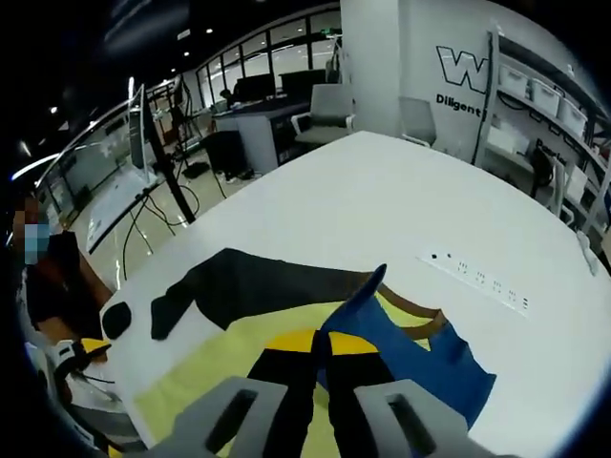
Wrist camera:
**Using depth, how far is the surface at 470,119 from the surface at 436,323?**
roughly 238 cm

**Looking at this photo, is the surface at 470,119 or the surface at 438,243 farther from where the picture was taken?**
the surface at 470,119

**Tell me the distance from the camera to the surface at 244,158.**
roughly 213 cm

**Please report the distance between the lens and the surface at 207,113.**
roughly 331 cm

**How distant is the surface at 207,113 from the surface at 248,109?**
roughly 257 cm

